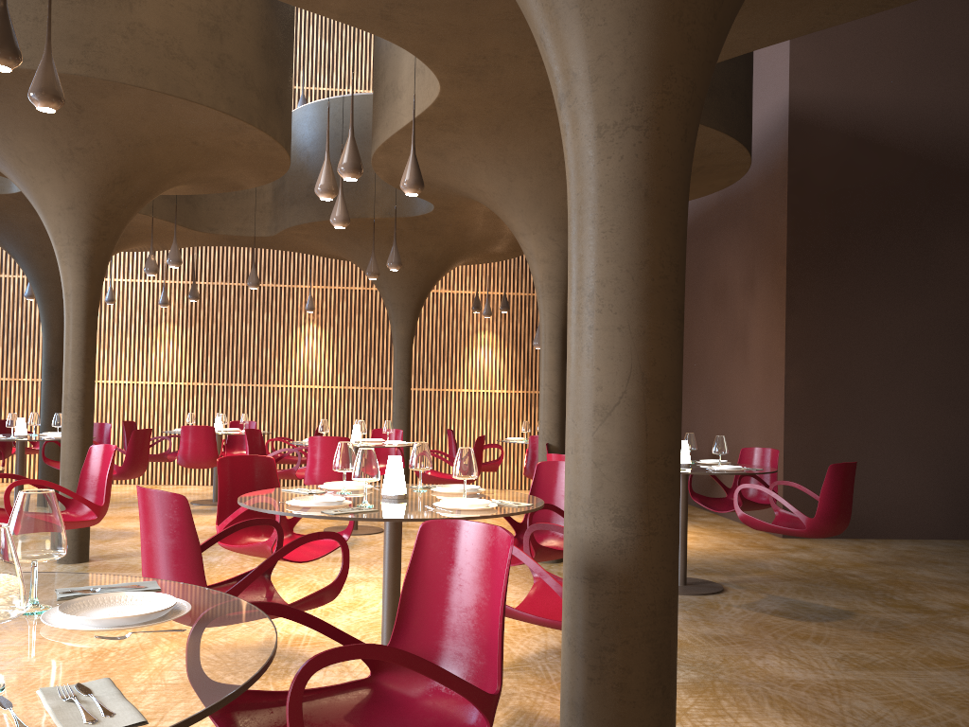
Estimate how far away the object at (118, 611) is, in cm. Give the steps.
Edge pixels: (58, 607), (179, 600)
Actual size ≈ 29.2 cm
Size in pixels = √((179 − 58)² + (607 − 600)²) = 121 px
Focal length ≈ 840 px
Distance from the camera = focal length × actual size / size in pixels = 840 × 29.2 / 121 = 202.7 cm
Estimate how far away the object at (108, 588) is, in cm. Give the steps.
Edge pixels: (56, 595), (158, 585)
Actual size ≈ 28.1 cm
Size in pixels = √((158 − 56)² + (595 − 585)²) = 102 px
Distance from the camera = focal length × actual size / size in pixels = 840 × 28.1 / 102 = 231.4 cm
